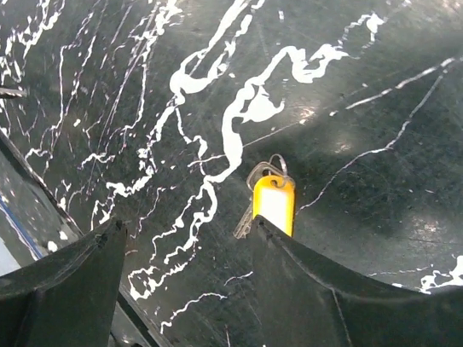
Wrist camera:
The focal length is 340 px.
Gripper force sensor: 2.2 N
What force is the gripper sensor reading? 2.2 N
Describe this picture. A dark gripper is over a black stone surface with white veins, where a key on a ring with a yellow tag is lying.
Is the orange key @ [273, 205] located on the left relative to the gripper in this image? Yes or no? No.
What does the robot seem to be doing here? It seems to be reaching to pick up a key with a tag from a countertop.
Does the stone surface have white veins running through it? Yes, it does.
